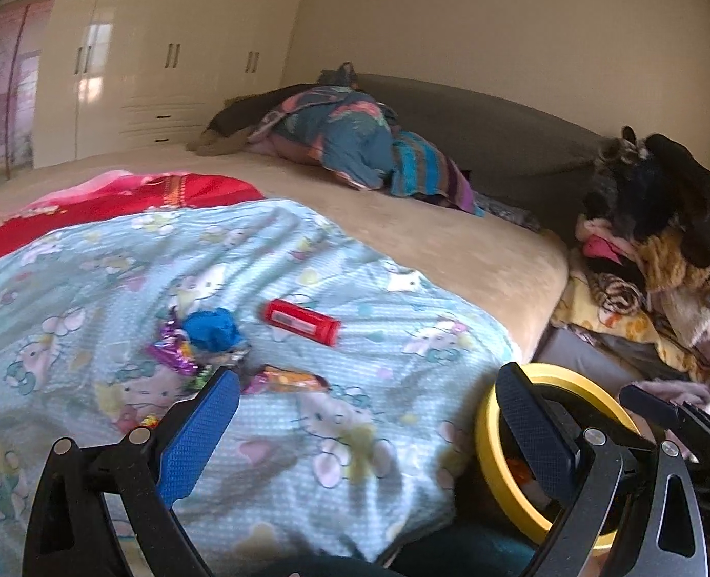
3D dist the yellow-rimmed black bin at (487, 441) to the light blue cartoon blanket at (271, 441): 192 millimetres.
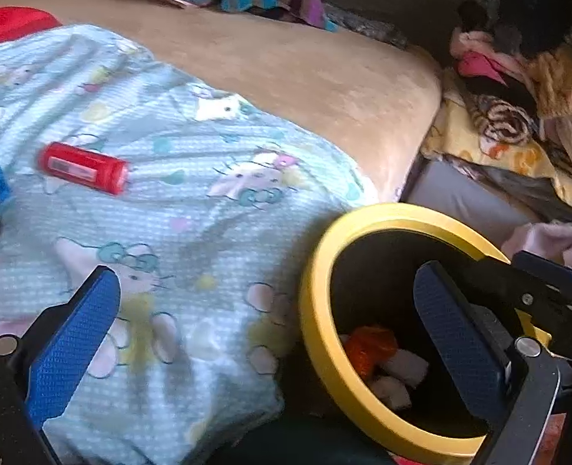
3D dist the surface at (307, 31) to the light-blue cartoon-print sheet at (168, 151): 834 millimetres.
